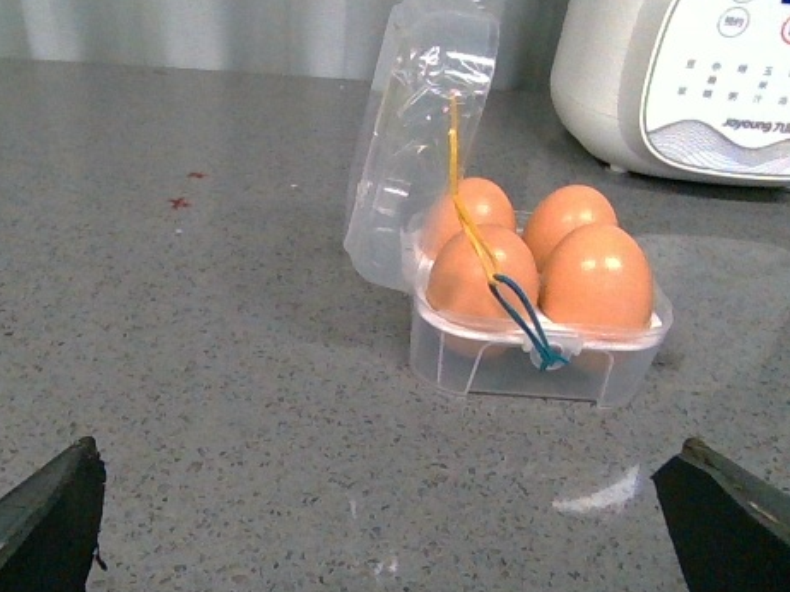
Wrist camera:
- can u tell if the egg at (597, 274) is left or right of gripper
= right
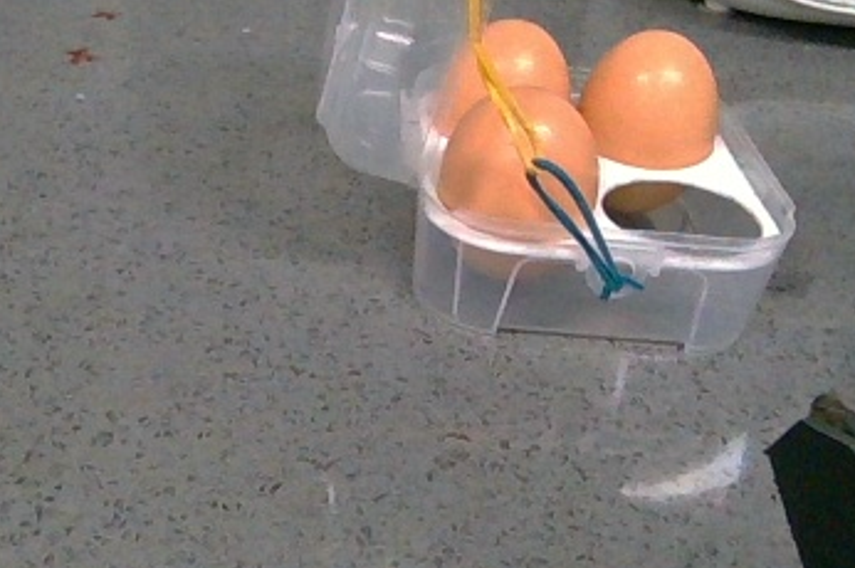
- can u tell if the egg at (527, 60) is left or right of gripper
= right
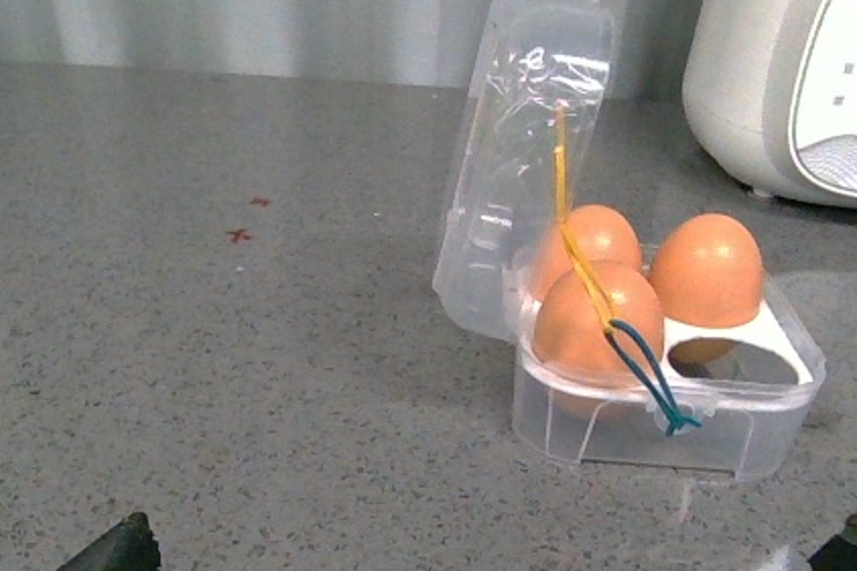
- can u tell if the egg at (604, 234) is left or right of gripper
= right
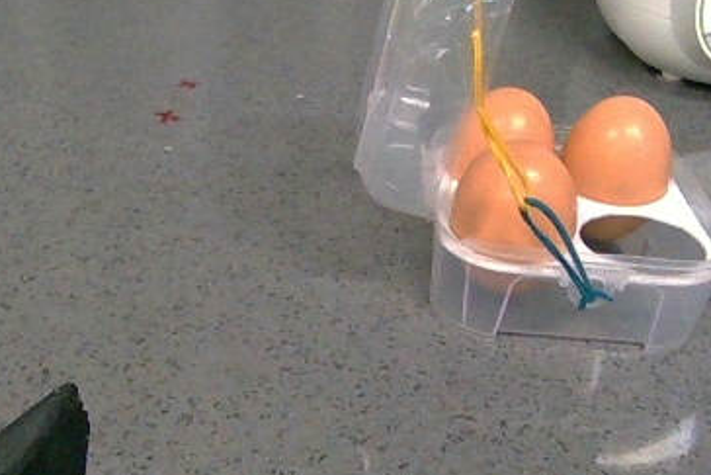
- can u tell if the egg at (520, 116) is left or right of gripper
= right
